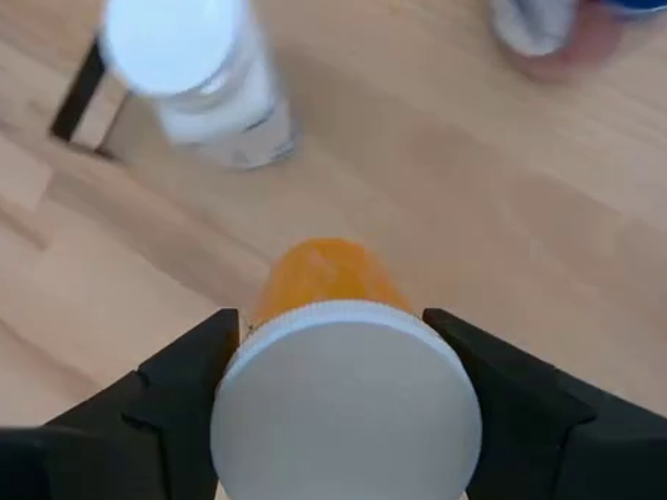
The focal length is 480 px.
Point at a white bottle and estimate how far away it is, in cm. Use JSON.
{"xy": [186, 52], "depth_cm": 12.8}
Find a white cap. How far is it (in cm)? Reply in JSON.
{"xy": [173, 15], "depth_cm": 13.0}
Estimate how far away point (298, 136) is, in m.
0.202
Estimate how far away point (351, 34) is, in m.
0.204
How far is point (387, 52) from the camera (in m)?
0.201
